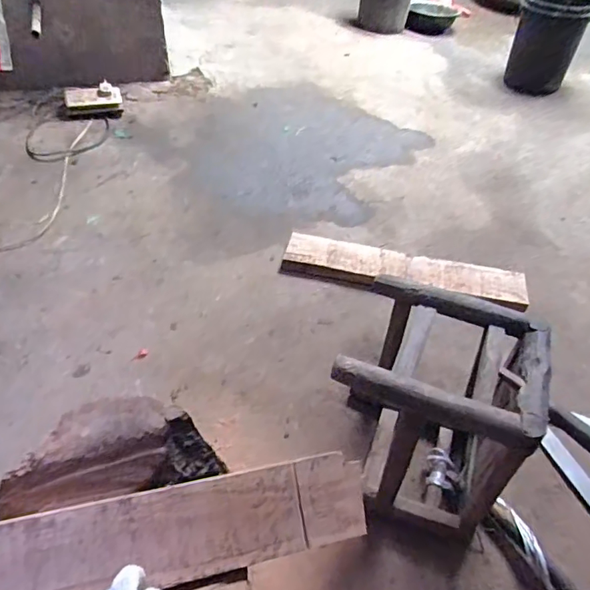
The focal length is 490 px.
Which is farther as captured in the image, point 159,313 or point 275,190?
point 275,190

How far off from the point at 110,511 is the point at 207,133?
1.612 meters

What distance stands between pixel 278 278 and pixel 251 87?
48.41 inches

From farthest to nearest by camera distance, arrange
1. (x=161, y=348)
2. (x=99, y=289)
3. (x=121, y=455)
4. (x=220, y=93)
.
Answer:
(x=220, y=93), (x=99, y=289), (x=161, y=348), (x=121, y=455)

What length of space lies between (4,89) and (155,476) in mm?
1680

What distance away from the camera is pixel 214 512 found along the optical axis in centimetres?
61.7

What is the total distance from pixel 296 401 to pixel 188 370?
0.274 meters

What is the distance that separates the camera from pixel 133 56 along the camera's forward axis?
1.901m

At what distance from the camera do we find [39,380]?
3.931 ft

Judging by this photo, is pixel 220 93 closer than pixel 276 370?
No

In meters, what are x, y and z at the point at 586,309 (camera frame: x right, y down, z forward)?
(0.814, 0.040, 1.374)

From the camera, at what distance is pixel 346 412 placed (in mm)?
1112

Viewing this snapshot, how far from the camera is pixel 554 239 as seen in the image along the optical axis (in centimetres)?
164.9

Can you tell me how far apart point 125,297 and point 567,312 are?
4.101ft

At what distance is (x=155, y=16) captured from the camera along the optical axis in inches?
72.57

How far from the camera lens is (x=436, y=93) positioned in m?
2.374

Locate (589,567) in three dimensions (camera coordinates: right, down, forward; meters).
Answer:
(0.561, 0.519, 0.940)

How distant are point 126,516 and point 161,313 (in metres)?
0.795

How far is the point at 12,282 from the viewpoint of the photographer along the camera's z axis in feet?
4.367

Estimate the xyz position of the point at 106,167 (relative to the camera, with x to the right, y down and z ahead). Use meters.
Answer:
(-0.631, -0.428, 1.651)

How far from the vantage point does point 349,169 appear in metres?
1.856

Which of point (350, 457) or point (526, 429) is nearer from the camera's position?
point (526, 429)

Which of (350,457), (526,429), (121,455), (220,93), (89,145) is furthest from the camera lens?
(220,93)
